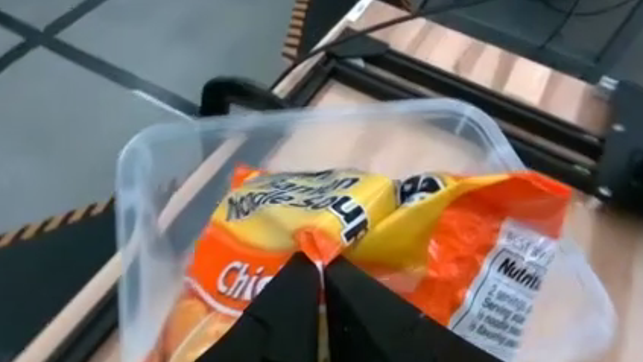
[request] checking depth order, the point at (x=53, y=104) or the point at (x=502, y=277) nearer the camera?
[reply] point at (x=502, y=277)
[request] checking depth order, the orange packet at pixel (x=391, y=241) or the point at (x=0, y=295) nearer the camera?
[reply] orange packet at pixel (x=391, y=241)
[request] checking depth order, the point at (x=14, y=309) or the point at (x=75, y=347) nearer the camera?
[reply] point at (x=75, y=347)
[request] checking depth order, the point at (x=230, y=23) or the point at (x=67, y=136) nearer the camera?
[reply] point at (x=67, y=136)
